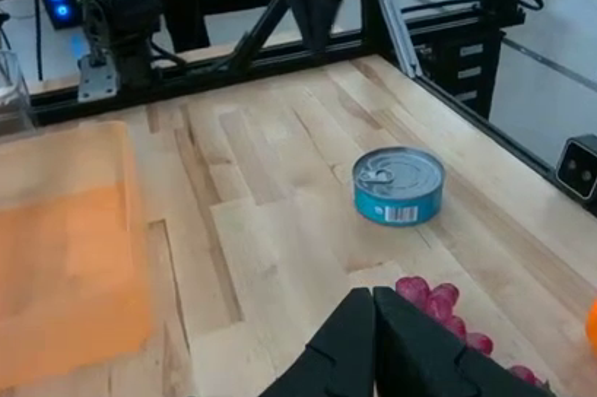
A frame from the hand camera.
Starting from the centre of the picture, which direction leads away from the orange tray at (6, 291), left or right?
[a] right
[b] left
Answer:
[a] right
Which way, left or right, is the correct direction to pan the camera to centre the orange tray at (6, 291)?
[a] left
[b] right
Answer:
[a] left
